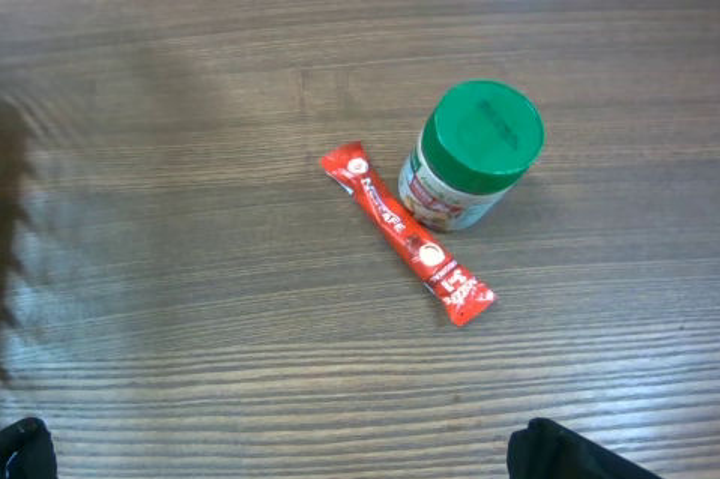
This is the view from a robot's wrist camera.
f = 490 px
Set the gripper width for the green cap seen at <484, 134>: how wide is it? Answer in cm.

6.2 cm

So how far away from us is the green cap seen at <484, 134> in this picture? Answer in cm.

28.2 cm

